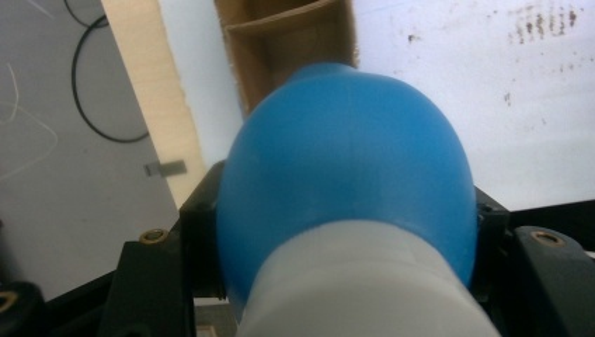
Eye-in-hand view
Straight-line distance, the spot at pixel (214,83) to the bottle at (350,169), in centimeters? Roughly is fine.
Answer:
The distance separating the spot at pixel (214,83) and the bottle at (350,169) is roughly 39 cm.
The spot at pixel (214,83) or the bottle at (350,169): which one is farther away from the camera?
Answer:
Looking at the spot at pixel (214,83) and the bottle at (350,169), the one further back is the spot at pixel (214,83).
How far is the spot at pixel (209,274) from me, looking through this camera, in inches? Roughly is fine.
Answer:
The spot at pixel (209,274) appears at a camera distance of 3 in.
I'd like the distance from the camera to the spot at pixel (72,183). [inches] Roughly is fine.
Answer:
The spot at pixel (72,183) lies at roughly 49 in from the camera.
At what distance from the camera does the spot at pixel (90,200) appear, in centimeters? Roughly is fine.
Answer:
From the lens, the spot at pixel (90,200) is about 127 cm away.
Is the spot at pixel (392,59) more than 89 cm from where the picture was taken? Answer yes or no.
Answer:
No
